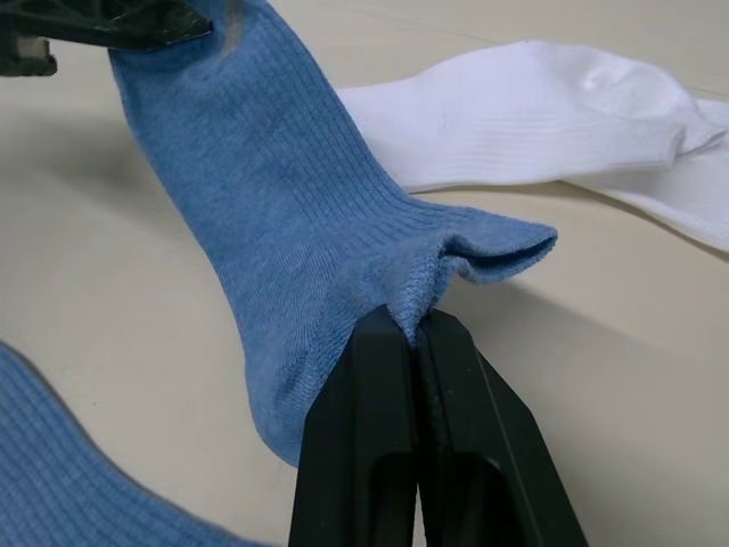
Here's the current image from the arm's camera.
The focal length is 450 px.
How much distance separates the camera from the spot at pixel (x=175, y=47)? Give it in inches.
around 7.0 inches
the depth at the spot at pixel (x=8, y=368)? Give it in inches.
around 6.4 inches
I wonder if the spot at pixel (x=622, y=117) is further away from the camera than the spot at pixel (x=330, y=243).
yes
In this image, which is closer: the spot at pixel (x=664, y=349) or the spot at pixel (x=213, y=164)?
the spot at pixel (x=664, y=349)
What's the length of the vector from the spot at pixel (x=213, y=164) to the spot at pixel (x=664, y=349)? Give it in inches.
around 6.9 inches
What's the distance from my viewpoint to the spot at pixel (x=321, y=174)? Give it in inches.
around 6.4 inches
